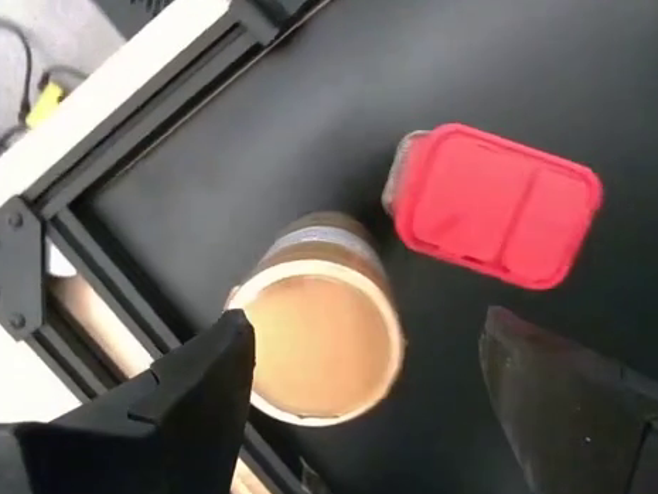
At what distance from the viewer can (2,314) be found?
0.937ft

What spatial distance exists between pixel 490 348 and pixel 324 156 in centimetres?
19.6

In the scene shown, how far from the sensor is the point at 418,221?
177mm

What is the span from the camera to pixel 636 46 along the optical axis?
24.9 centimetres

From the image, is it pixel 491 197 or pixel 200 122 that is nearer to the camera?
pixel 491 197

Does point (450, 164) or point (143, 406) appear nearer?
point (143, 406)

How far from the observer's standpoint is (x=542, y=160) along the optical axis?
0.557 feet

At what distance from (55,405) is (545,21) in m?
0.39

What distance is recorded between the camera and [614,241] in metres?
0.27

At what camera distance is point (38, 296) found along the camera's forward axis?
281 millimetres

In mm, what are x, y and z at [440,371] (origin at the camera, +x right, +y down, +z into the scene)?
(73, 81, 298)

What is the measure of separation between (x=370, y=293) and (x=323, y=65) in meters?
0.17

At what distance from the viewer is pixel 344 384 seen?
158mm

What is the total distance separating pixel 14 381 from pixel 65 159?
16.3 cm

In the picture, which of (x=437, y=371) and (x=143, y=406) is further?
(x=437, y=371)

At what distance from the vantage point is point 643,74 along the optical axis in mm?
251

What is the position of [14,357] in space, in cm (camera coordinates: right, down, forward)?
(-21.4, 7.5, 30.6)

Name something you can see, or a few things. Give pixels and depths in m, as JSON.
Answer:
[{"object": "red box", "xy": [497, 207], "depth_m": 0.173}, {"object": "brown cork-topped jar", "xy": [320, 334], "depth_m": 0.155}]
